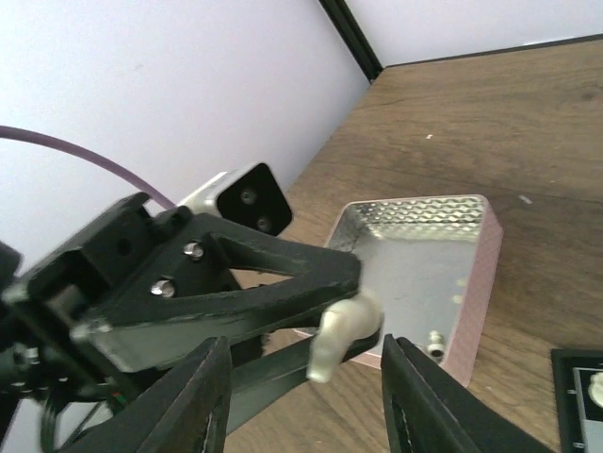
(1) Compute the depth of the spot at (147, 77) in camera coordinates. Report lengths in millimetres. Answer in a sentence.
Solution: The photo places the spot at (147, 77) at a depth of 556 millimetres.
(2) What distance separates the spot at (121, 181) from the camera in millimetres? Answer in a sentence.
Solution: The range from the camera to the spot at (121, 181) is 571 millimetres.
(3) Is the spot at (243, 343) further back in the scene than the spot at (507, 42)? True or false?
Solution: false
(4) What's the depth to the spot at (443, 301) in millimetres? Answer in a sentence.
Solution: The spot at (443, 301) has a depth from the camera of 354 millimetres.
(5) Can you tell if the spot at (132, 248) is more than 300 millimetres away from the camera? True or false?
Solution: false
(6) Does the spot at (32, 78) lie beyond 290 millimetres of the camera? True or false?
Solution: true
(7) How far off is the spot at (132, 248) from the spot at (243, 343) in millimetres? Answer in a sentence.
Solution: A string stretched from the spot at (243, 343) to the spot at (132, 248) would measure 57 millimetres.
